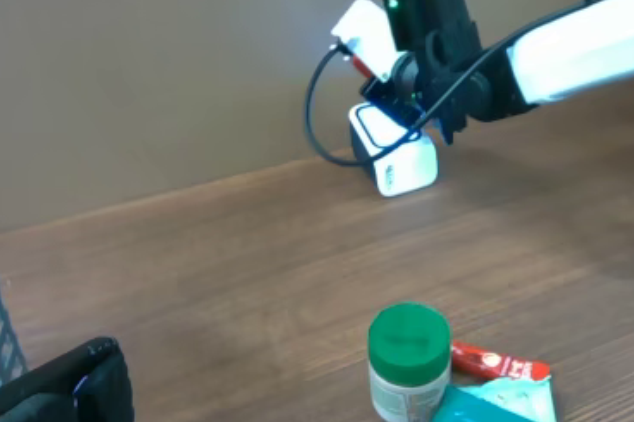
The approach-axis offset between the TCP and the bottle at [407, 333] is 264 millimeters.
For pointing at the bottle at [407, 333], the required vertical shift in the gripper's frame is down.
